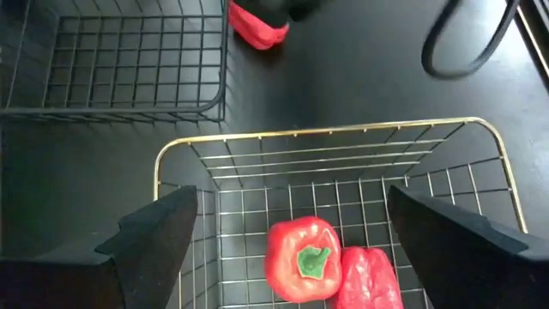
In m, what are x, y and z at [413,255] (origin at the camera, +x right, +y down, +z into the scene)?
(0.047, 0.033, 0.093)

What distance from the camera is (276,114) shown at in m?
0.359

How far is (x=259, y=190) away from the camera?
338 millimetres

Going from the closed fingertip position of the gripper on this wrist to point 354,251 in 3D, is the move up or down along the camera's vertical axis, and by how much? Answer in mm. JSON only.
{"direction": "down", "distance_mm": 76}

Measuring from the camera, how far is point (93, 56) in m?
0.373

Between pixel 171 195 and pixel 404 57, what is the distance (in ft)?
1.256

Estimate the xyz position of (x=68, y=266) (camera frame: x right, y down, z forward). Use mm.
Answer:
(-36, 19, 48)

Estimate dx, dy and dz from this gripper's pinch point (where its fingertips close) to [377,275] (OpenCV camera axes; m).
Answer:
(0.088, 0.096, 0.155)

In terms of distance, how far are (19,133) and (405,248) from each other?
0.451 m

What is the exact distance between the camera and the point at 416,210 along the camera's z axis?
0.090m

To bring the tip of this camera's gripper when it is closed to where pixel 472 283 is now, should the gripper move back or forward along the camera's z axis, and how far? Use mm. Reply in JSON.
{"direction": "back", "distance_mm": 40}

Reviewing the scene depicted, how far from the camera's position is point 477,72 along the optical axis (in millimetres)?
376

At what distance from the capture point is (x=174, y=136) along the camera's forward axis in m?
0.352

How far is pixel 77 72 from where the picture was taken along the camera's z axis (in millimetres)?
369

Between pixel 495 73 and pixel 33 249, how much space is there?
62.3cm

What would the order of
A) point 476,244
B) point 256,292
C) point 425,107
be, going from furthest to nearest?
point 425,107 > point 256,292 > point 476,244

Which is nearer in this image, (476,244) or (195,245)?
(476,244)

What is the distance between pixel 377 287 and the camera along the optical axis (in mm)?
260

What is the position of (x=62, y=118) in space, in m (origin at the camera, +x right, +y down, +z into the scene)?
(-0.271, -0.046, 0.355)

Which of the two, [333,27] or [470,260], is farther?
[333,27]

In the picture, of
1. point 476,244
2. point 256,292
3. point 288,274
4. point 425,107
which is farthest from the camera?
point 425,107

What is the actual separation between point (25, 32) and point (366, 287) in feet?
1.744

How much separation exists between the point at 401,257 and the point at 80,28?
51.4cm

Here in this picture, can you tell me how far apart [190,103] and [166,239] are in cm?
30.3

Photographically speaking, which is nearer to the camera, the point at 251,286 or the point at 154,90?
the point at 251,286

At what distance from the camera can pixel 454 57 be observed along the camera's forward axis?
37.9cm

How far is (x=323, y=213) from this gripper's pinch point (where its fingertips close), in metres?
0.235
